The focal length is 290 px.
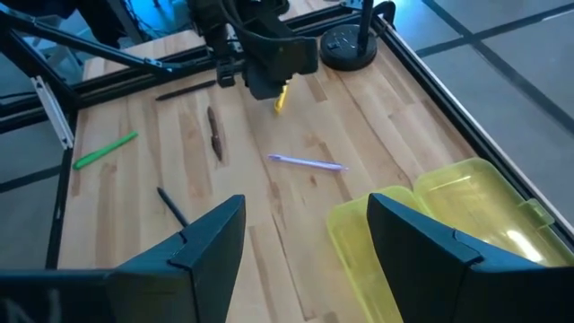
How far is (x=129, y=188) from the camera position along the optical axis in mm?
538

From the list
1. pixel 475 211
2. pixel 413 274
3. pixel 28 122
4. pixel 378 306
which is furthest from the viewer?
pixel 28 122

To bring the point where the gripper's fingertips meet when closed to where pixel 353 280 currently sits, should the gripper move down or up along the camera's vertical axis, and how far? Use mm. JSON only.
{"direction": "down", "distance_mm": 152}

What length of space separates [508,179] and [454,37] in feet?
6.00

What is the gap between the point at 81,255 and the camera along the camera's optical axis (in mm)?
478

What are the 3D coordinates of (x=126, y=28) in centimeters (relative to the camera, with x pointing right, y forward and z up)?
(-85.3, 155.5, 70.3)

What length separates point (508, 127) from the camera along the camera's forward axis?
58.14 inches

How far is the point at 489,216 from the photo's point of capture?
433 millimetres

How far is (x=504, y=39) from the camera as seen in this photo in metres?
1.82

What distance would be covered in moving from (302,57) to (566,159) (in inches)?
62.70

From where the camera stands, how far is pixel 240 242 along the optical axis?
0.10 metres

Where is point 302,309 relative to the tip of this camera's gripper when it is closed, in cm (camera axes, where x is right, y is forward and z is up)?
(1.3, 28.9, -18.7)

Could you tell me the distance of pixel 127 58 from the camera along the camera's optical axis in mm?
615

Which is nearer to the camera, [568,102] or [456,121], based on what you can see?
[456,121]

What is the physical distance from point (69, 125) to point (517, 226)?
0.87 metres

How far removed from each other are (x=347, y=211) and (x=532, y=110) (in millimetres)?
1628

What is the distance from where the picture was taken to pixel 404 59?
620 mm

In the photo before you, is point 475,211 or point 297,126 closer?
point 475,211

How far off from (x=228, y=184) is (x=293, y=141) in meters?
0.14

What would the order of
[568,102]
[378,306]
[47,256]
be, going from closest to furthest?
[378,306] < [47,256] < [568,102]

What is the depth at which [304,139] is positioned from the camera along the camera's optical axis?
549 mm

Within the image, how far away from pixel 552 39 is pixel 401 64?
73.57 inches

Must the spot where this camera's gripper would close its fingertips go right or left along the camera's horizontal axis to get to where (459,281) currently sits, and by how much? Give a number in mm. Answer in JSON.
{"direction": "right", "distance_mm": 26}

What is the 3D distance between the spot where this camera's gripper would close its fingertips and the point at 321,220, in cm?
36.5

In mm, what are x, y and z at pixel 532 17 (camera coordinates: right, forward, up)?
(1618, 1896, 928)

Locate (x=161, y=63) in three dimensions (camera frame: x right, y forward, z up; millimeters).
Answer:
(-281, 659, 218)

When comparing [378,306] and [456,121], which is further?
[456,121]
